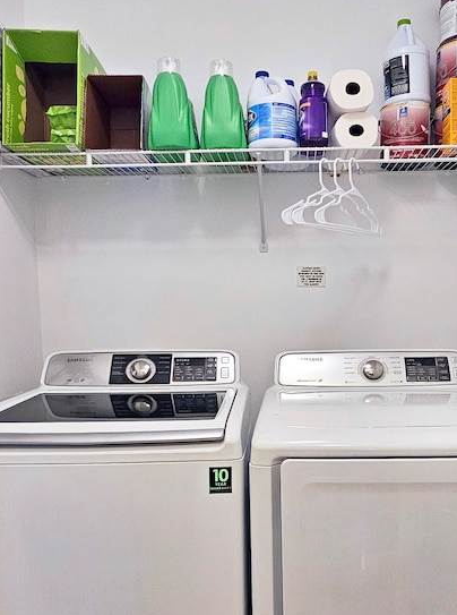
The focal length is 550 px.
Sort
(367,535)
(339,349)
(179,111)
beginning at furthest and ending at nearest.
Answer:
(339,349) > (179,111) > (367,535)

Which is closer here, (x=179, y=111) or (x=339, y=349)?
(x=179, y=111)

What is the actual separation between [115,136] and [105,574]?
1522 millimetres

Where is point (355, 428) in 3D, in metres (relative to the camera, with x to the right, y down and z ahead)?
(0.31, 0.29, 1.30)

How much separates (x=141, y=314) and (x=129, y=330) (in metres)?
0.08

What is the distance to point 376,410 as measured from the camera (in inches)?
57.4

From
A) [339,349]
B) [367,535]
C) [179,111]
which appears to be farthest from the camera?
[339,349]

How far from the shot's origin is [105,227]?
7.26ft

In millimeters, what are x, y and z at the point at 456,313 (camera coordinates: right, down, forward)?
(887, 23, 2094)

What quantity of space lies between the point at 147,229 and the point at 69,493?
3.82 ft

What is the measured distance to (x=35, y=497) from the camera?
1301 millimetres

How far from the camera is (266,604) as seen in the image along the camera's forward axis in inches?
50.0

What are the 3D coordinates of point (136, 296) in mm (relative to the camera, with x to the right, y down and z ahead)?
(-357, -39, 2209)

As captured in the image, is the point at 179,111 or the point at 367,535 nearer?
the point at 367,535

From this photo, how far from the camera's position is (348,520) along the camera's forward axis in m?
1.23

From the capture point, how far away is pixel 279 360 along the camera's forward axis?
6.22 ft

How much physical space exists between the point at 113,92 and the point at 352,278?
1077 millimetres

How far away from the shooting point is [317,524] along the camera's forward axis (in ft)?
4.08

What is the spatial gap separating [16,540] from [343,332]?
4.39ft

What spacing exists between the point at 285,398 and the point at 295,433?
375 mm

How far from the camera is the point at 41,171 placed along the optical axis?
2121mm

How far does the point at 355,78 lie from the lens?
1.78 metres

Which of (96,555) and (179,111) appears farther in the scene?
(179,111)
